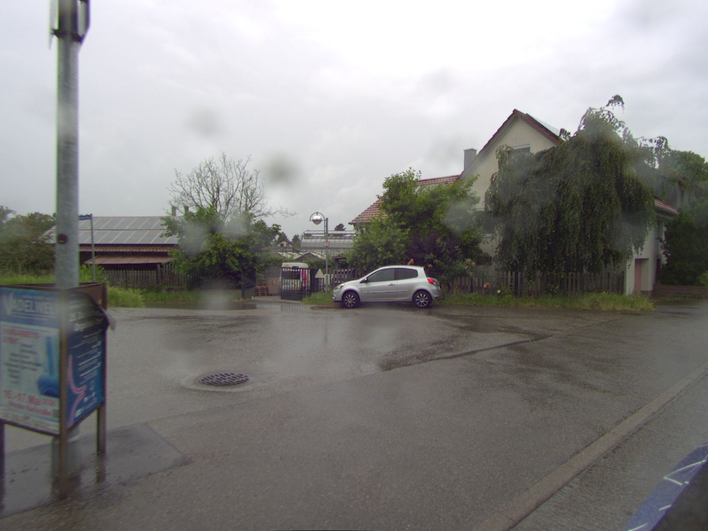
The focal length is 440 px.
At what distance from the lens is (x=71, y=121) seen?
2791mm

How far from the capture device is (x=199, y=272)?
20004mm

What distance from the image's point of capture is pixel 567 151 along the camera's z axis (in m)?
16.9

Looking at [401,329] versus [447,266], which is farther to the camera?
[447,266]

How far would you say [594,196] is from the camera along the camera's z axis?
15.6 meters

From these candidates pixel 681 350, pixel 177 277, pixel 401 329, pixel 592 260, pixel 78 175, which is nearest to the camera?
pixel 78 175

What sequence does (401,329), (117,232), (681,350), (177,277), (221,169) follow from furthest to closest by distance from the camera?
(221,169)
(117,232)
(177,277)
(401,329)
(681,350)

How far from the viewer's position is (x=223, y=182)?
1102 inches

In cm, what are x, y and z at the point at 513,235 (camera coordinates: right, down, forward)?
(641, -117, 1817)

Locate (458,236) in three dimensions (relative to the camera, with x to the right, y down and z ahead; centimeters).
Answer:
(426, -113, 1838)

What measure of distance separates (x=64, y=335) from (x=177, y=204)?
24155mm

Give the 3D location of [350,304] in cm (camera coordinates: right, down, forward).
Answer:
(-15, 136, 1608)

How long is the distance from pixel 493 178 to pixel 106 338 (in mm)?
15671

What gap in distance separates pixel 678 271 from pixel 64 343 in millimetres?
24546

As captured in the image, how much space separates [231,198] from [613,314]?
27.0m

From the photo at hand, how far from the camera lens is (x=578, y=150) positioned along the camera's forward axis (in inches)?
645

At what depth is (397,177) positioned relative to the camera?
67.0ft

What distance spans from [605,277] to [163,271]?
69.5 ft

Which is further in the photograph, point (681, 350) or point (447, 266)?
point (447, 266)

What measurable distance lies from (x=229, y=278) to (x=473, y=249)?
11.7 m

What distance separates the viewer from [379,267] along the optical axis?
16036 millimetres

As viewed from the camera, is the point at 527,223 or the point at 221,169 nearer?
the point at 527,223

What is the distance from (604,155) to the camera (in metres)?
15.8
